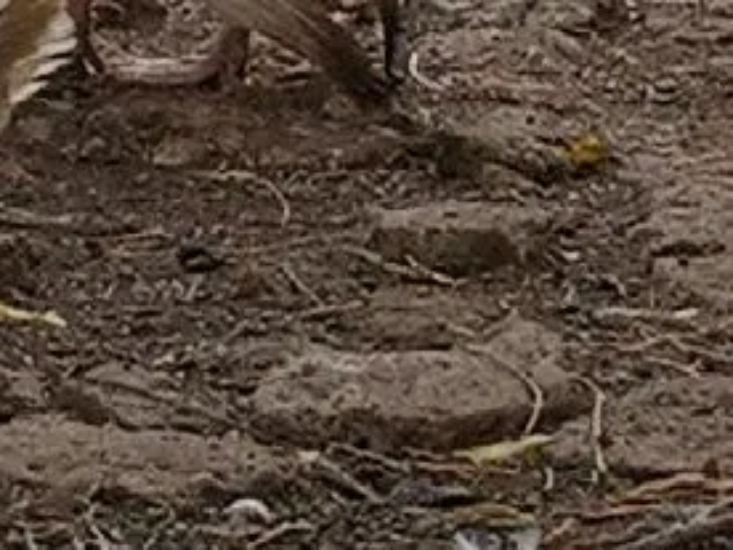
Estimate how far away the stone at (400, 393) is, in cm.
384.0
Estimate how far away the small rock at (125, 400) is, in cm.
385.6
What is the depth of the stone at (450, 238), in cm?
435.9
